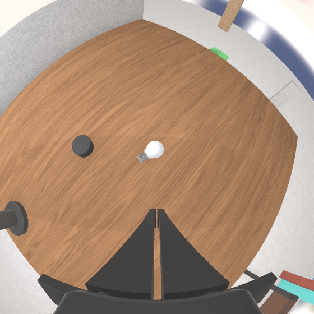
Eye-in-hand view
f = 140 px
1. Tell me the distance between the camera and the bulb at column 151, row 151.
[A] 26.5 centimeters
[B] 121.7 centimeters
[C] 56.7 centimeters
[A]
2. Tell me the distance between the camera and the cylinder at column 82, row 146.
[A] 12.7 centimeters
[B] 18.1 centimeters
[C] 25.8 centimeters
[C]
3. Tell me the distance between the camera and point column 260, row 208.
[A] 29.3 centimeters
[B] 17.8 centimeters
[A]
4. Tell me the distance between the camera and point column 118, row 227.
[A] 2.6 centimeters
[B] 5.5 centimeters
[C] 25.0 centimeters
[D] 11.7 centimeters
[C]
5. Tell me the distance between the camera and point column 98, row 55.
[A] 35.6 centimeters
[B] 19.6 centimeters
[A]
